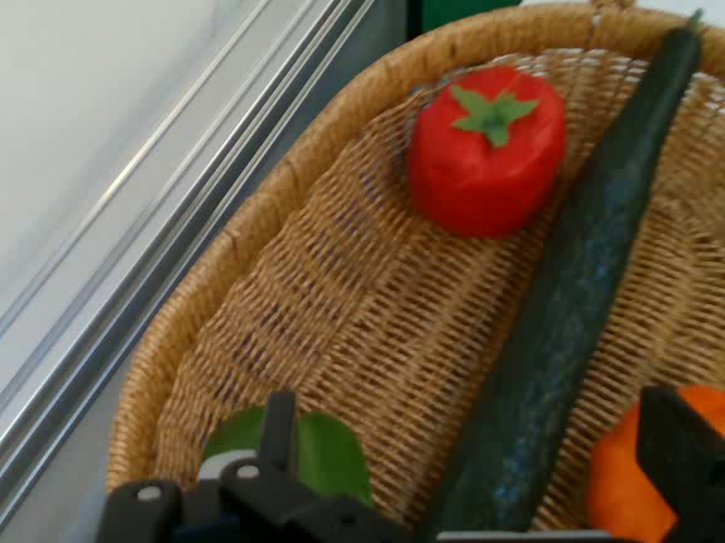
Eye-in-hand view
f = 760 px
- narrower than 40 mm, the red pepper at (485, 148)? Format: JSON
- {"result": false}
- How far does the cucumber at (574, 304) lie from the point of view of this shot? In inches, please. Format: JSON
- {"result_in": 12.2}
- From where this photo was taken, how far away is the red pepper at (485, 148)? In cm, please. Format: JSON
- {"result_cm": 33.0}
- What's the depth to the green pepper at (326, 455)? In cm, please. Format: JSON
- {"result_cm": 27.8}
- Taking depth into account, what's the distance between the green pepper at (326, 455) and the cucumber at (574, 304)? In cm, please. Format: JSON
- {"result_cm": 11.8}
